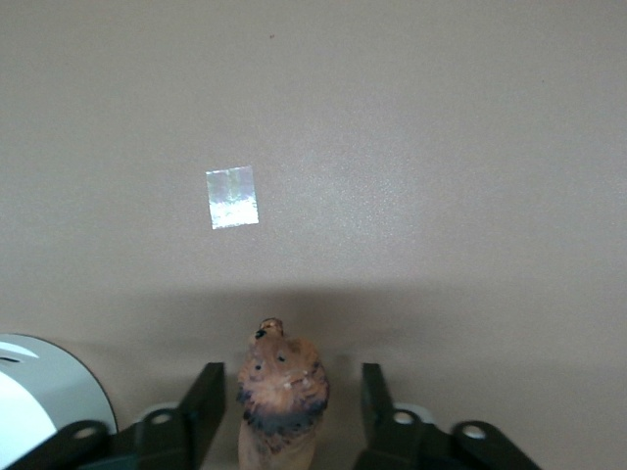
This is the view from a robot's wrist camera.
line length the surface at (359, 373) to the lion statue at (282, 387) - 8.1 cm
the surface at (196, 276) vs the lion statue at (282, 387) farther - The surface at (196, 276)
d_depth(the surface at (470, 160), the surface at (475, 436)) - 9.2 cm
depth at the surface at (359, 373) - 19.1 cm
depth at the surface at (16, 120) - 19.4 cm
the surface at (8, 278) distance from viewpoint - 19.1 cm
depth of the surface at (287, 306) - 19.2 cm
